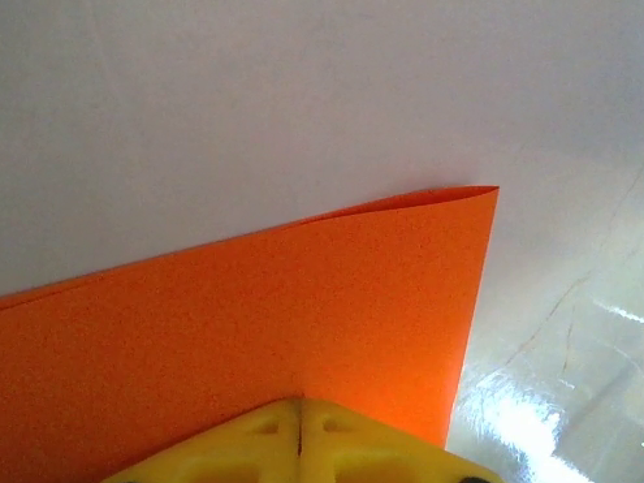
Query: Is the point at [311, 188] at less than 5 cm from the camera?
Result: No.
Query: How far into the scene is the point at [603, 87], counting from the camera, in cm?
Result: Roughly 12.6 cm.
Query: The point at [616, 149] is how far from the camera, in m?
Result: Roughly 0.143 m.
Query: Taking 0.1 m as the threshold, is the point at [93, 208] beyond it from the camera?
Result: No.
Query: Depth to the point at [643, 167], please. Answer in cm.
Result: Roughly 16.0 cm.
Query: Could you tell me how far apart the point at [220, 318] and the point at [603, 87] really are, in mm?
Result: Roughly 108 mm.
